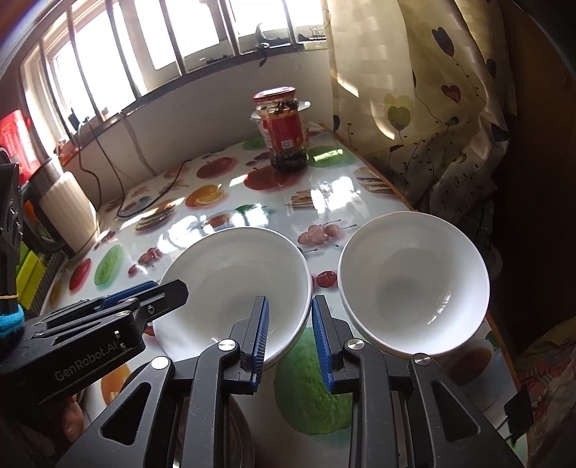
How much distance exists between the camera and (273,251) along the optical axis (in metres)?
0.156

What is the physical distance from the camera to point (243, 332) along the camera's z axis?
3.46 inches

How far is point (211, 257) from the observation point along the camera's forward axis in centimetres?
16.5

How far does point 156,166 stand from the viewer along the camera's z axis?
512mm

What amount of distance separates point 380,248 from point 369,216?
0.097 metres

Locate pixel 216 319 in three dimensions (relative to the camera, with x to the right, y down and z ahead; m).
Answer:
(-0.055, 0.058, 0.159)

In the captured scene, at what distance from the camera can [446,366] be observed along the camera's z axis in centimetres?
12.2

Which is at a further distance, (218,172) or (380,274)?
(218,172)

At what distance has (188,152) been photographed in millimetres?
512

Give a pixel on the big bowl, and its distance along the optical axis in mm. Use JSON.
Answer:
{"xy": [234, 284], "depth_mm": 165}

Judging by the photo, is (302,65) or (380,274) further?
(302,65)

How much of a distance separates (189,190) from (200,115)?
0.232 meters

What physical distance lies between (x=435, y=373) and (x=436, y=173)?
0.438 meters

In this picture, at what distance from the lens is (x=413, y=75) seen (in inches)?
11.68

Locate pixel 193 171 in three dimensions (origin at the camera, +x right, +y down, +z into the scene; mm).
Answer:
(-213, -164, 448)

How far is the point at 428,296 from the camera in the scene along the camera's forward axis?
0.149 meters

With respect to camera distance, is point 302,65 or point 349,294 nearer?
point 349,294

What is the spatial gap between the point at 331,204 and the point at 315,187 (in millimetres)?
47
